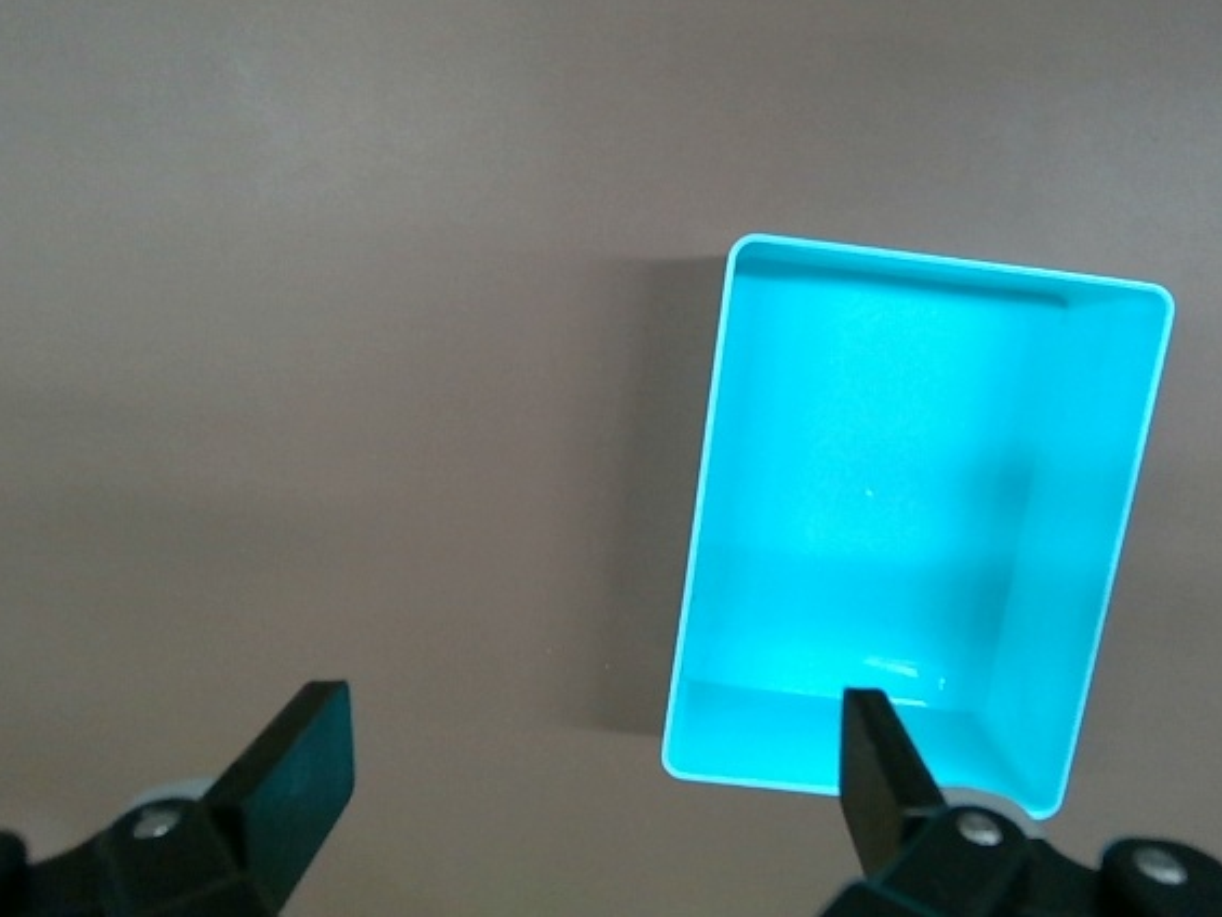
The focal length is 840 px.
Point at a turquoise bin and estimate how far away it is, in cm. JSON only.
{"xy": [928, 420], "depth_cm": 56.0}
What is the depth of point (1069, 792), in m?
0.60
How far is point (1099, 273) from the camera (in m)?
0.55
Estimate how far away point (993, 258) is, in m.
0.55
